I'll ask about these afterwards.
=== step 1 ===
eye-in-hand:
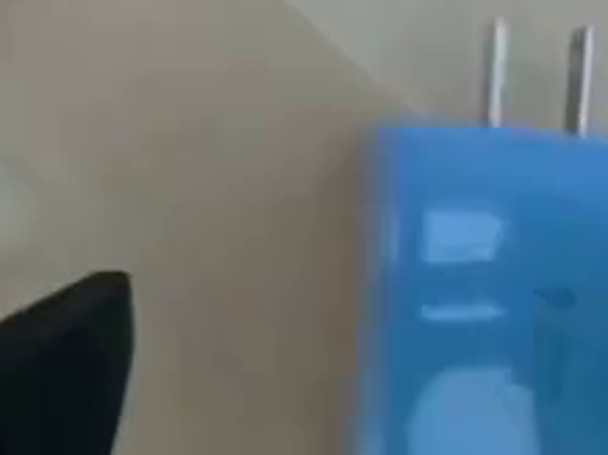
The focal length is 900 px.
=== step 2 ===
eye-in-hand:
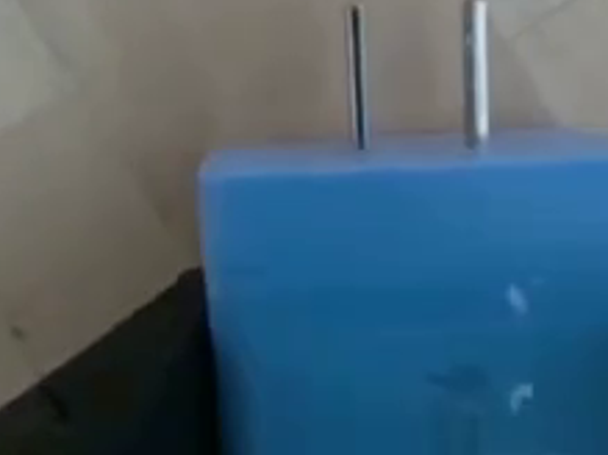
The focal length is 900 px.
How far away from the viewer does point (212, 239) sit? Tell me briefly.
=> The image puts point (212, 239) at a depth of 8.5 cm.
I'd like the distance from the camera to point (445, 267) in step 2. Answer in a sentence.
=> Point (445, 267) in step 2 appears at a camera distance of 8.5 cm.
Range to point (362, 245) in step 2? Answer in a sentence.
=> Point (362, 245) in step 2 appears at a camera distance of 8.4 cm.
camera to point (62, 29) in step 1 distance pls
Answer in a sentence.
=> The camera is separated from point (62, 29) in step 1 by 13.6 cm.
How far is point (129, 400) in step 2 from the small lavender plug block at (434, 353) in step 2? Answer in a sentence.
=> The distance of point (129, 400) in step 2 from the small lavender plug block at (434, 353) in step 2 is about 2.9 cm.
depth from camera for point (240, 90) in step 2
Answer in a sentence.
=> Looking through the camera, point (240, 90) in step 2 is about 10.1 cm away.
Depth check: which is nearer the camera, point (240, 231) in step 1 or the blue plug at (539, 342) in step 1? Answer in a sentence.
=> The nearer to the camera, of point (240, 231) in step 1 and the blue plug at (539, 342) in step 1, is the blue plug at (539, 342) in step 1.
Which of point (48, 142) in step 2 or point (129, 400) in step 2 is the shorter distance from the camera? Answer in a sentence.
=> Looking at point (48, 142) in step 2 and point (129, 400) in step 2, what sits nearer the lens is point (129, 400) in step 2.
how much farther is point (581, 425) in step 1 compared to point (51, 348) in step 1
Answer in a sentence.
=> The depth offset of point (581, 425) in step 1 relative to point (51, 348) in step 1 is 3.0 cm.
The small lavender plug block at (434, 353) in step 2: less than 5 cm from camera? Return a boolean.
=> false
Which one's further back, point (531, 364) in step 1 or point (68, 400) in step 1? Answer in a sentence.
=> Measured from the camera, the farther of point (531, 364) in step 1 and point (68, 400) in step 1 is point (531, 364) in step 1.
